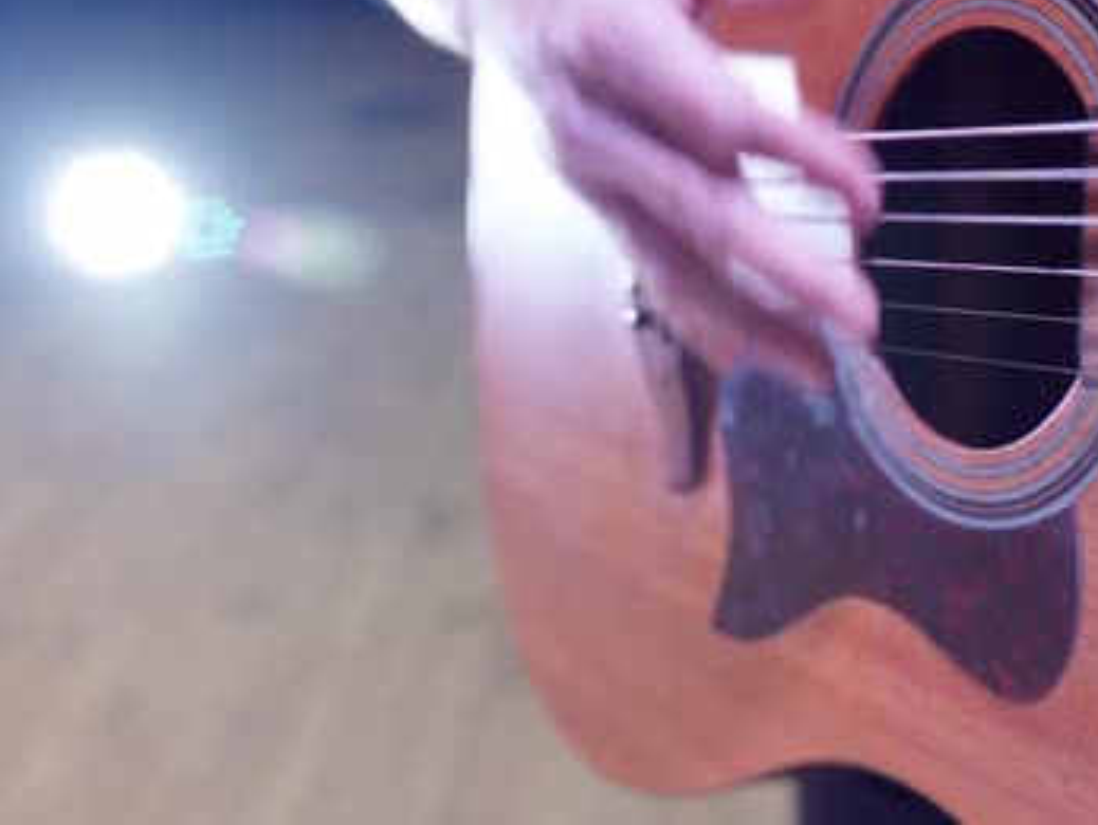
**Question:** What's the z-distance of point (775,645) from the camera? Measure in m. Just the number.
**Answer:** 0.426

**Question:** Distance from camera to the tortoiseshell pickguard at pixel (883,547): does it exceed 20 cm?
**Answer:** Yes

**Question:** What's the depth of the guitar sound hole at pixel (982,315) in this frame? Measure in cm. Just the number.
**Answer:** 38.1

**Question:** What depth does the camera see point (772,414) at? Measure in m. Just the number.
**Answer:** 0.420

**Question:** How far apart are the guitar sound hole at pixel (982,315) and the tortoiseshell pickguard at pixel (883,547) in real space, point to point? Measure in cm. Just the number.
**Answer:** 6.0

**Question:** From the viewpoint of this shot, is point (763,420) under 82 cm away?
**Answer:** Yes

